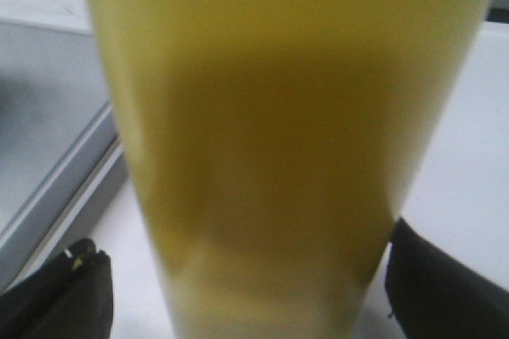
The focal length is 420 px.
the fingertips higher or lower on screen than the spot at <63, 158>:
lower
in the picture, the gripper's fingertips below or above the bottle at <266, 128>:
below
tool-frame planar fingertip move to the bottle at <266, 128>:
right 0 inches and up 2 inches
